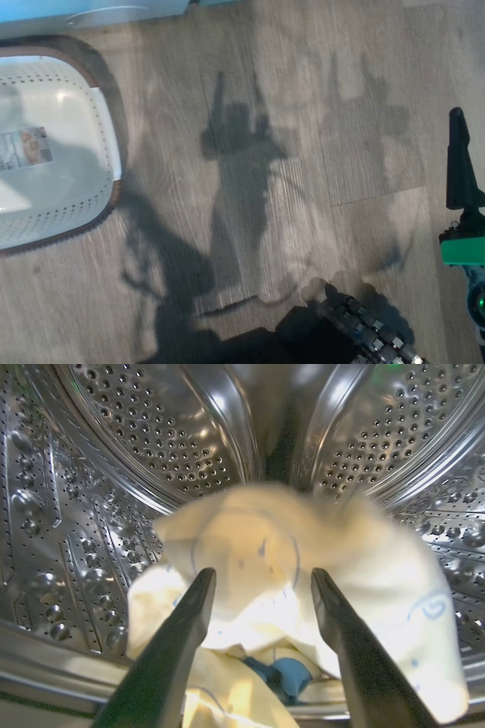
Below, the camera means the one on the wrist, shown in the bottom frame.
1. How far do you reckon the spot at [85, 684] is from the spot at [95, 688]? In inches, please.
0.2 in
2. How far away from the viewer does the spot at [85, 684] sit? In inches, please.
5.1 in
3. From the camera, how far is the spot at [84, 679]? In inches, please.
5.1 in
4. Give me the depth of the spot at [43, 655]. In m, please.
0.129 m
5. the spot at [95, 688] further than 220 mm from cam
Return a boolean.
false
